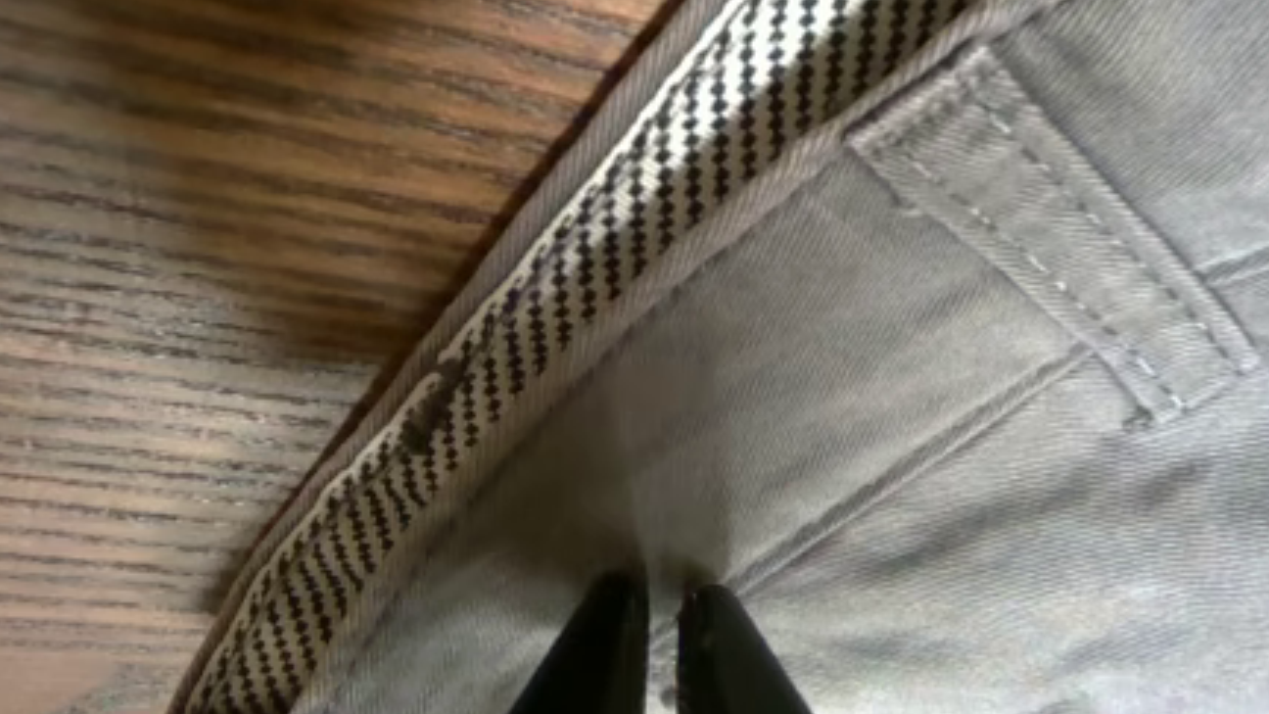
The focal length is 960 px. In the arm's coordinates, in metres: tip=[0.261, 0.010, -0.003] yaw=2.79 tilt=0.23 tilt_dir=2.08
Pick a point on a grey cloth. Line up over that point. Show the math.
Grey cloth: at (1100, 389)
Spot straight below the gripper: (661, 619)
Error right in the image: about 0.040 m
Error up in the image: about 0.025 m
Image right, in the arm's axes = (cos(yaw), sin(yaw)) = (cos(2.79), sin(2.79)) = (-0.939, 0.344)
Image up, in the arm's axes = (-sin(yaw), cos(yaw)) = (-0.344, -0.939)
Move = error right * image right + error up * image up = 0.040 * (-0.939, 0.344) + 0.025 * (-0.344, -0.939) = (-0.046, -0.010) m
Target = tip + move = (0.261, 0.010) + (-0.046, -0.010) = (0.215, 0.000) m
Length of the move = sqrt((-0.046)^2 + (-0.010)^2) = 0.047 m
Lined up before the move (within 0.02 m)? 0.047 >= 0.02, so no
